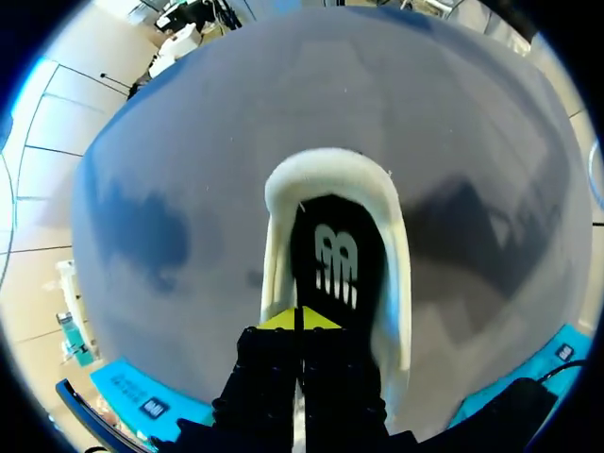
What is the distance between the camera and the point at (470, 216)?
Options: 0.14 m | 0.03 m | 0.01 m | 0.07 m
0.14 m
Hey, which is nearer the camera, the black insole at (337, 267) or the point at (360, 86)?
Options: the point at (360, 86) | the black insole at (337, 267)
the black insole at (337, 267)
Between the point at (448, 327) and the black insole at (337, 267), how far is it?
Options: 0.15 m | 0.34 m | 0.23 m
0.15 m
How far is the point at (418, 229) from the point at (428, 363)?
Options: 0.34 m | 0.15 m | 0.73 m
0.15 m
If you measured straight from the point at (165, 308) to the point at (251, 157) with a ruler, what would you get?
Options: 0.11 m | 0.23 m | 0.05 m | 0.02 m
0.23 m
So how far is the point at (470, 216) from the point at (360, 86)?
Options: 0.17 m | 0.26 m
0.17 m
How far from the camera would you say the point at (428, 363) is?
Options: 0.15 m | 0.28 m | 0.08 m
0.15 m
